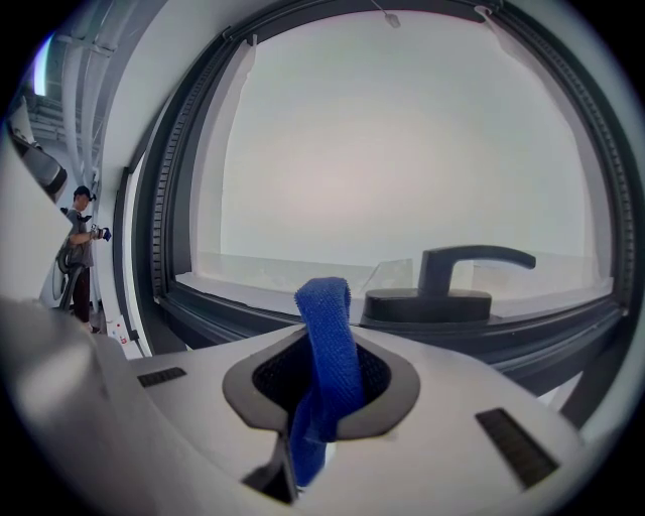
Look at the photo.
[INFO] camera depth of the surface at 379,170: 14.8 centimeters
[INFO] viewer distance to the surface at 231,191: 21.6 centimeters
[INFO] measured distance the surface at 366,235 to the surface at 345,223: 2.7 centimeters
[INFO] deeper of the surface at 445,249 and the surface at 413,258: the surface at 413,258
